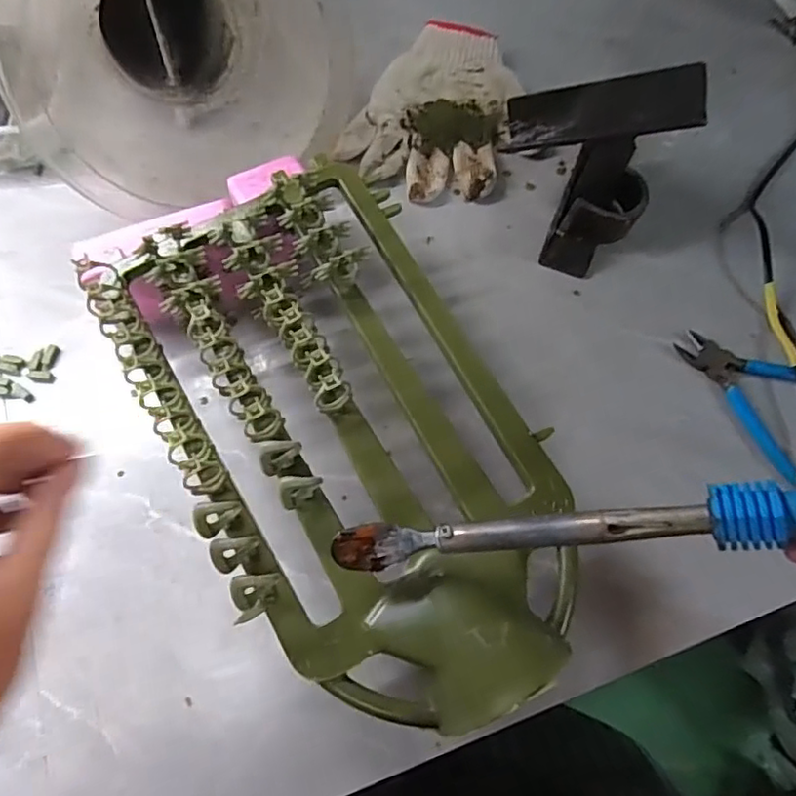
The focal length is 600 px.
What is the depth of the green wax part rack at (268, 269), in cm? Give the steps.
Opposite edges: (219, 202), (477, 730)
Physical size ≈ 34.0 cm
Apparent size = √((477 − 219)² + (730 − 202)²) = 588 px
Depth = focal length × physical size / apparent size = 600 × 34.0 / 588 = 34.7 cm
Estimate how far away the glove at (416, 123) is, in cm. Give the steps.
Opposite edges: (489, 32), (412, 203)
Physical size ≈ 16.4 cm
Apparent size = √((489 − 412)² + (203 − 32)²) = 188 px
Depth = focal length × physical size / apparent size = 600 × 16.4 / 188 = 52.3 cm
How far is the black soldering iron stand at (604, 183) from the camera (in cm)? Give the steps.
Opposite edges: (584, 83), (584, 278)
Physical size ≈ 14.3 cm
Apparent size = 278 − 83 = 195 px
Depth = focal length × physical size / apparent size = 600 × 14.3 / 195 = 44.0 cm
